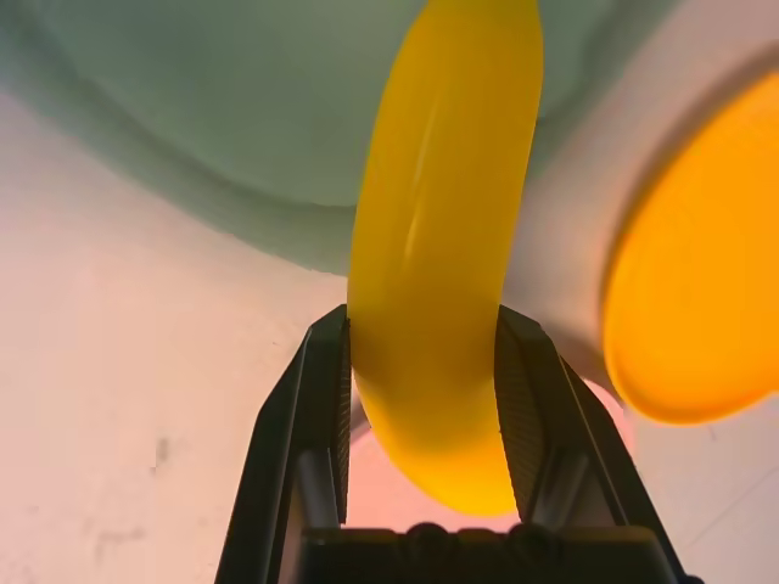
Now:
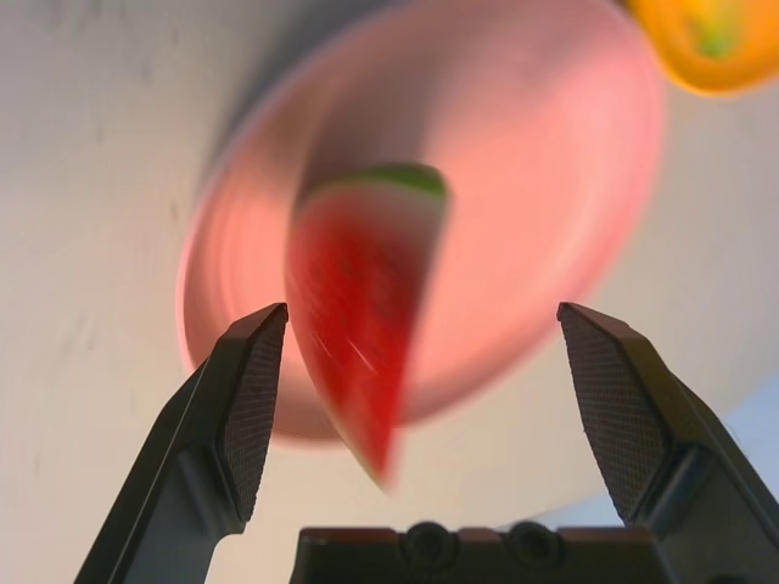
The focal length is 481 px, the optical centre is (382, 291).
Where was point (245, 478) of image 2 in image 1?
on the gripper
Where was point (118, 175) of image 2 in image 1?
hidden
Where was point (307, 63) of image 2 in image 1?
hidden
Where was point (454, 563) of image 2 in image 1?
on the gripper
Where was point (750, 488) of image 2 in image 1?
on the gripper
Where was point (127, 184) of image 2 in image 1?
hidden
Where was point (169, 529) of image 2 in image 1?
on the gripper
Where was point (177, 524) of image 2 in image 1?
on the gripper
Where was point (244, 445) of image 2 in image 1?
on the gripper
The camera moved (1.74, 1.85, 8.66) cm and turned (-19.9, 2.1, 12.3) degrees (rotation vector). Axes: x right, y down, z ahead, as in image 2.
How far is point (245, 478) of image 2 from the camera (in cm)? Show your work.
In image 1: it moves with the camera, so can't triangulate
Estimated depth ≈ 9.1 cm
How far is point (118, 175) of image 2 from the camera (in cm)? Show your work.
In image 1: hidden, so can't triangulate
Estimated depth ≈ 12.2 cm
